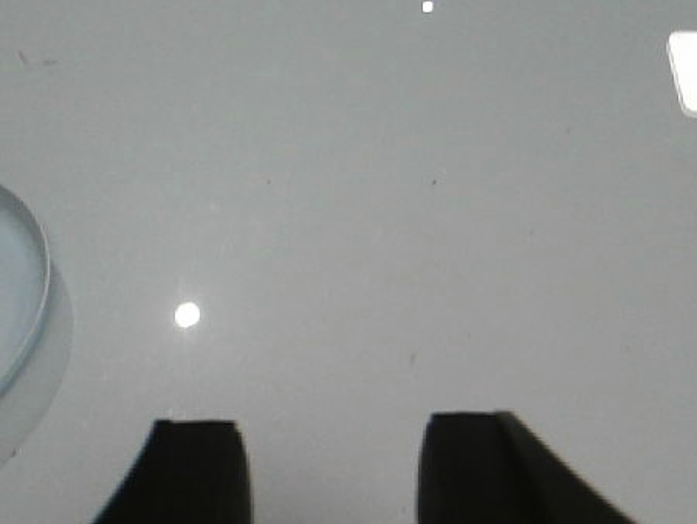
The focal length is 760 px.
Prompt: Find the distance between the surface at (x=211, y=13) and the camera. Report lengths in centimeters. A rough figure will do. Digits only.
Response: 55

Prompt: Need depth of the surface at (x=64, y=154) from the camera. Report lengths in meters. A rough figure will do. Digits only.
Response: 0.47

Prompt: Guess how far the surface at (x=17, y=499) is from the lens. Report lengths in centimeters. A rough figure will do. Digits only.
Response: 35

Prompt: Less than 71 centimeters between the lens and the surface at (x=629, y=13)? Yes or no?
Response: Yes

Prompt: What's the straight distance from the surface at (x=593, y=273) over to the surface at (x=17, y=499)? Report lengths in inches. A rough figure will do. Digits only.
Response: 12

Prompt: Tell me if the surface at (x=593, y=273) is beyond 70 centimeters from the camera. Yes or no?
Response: No

